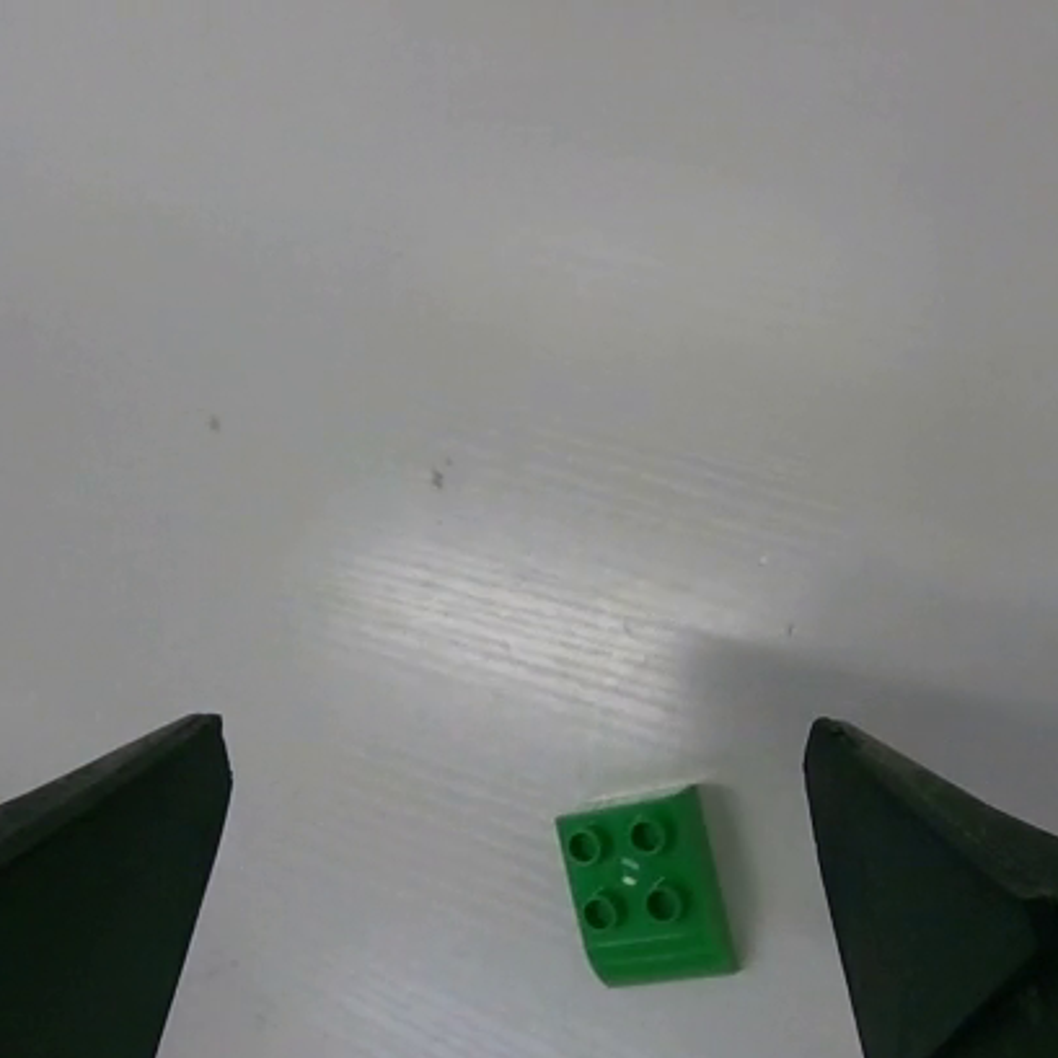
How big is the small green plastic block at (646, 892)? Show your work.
Actual size ≈ 4.3 cm
Edge pixels: (626, 804), (666, 978)
Size in the image = √((666 − 626)² + (978 − 804)²) = 179 px
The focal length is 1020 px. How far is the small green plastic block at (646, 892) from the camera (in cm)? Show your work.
Depth = focal length × actual size ÷ size in the image = 1020 × 4.3 ÷ 179 = 24.5 cm
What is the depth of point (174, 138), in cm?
31.4
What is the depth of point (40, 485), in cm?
33.3
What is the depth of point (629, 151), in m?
0.26
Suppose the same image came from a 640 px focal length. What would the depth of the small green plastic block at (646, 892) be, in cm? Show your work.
Depth = focal length × actual size ÷ size in the image = 640 × 4.3 ÷ 179 = 15.4 cm
